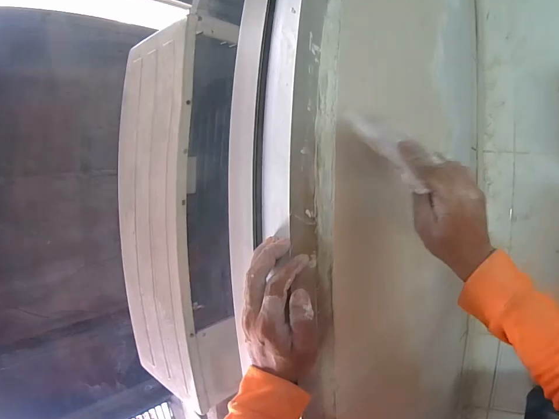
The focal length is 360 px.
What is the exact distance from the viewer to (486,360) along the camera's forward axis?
3.046 ft

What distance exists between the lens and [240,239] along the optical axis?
1.377 feet

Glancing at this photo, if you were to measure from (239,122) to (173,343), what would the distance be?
0.56 metres

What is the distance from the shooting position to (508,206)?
911 mm

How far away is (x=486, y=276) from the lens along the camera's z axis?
1.046ft

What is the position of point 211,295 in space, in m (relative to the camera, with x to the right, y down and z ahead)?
(-0.157, 0.183, 0.775)

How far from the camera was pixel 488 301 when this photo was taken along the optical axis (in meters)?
0.32

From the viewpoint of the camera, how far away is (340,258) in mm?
400

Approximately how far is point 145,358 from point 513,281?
36.37 inches

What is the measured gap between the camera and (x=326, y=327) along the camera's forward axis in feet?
1.32

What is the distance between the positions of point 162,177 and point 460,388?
42.43 inches

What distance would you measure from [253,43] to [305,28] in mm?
67

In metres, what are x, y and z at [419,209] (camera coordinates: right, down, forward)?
(0.145, -0.001, 0.353)

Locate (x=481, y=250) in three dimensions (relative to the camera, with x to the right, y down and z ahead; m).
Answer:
(0.208, 0.041, 0.328)

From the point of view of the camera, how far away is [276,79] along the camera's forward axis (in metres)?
0.38

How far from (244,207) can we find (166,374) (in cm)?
63.1

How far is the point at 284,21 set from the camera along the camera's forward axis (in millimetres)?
371
